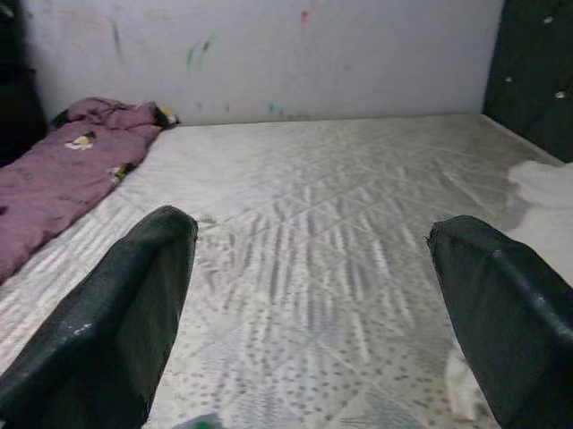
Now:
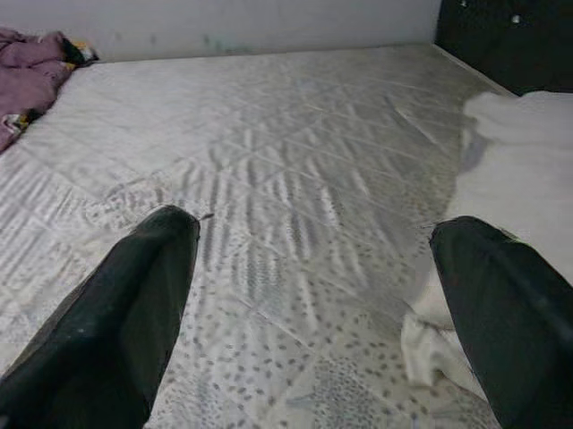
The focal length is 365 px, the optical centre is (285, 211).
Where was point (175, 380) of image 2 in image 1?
[245, 392]
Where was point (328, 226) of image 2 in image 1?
[379, 273]
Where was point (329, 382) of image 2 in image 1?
[379, 408]
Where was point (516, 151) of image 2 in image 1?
[554, 214]
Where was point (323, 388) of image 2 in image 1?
[374, 412]
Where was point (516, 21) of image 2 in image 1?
[560, 96]
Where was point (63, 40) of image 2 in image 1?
[155, 108]
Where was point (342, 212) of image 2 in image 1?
[392, 262]
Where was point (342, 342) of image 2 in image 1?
[391, 374]
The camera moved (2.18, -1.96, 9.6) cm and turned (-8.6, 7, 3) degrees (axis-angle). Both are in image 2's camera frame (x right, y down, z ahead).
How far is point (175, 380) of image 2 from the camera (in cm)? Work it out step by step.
Same point in image 1: (245, 392)
Lens distortion: small
With the camera's turn undone = (245, 392) rotated by (8.6, -7, -3) degrees = (211, 334)
Disparity in y = 334 - 380 = -46 px
Pixels from centre = 334 - 211 = 123 px
Depth = (focal length * move down - pixels from centre * move ahead) / disparity = (365 * (-1.96) - 123 * 9.6) / (-46) = (-715.4 - 1180.8) / (-46) = -1896.2 / (-46) = 41.2 cm
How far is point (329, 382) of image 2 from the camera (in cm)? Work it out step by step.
Same point in image 1: (379, 408)
Lens distortion: small
With the camera's turn undone = (379, 408) rotated by (8.6, -7, -3) degrees = (336, 335)
Disparity in y = 335 - 382 = -47 px
Pixels from centre = 335 - 211 = 124 px
Depth = (focal length * move down - pixels from centre * move ahead) / disparity = (365 * (-1.96) - 124 * 9.6) / (-47) = (-715.4 - 1190.4) / (-47) = -1905.8 / (-47) = 40.5 cm
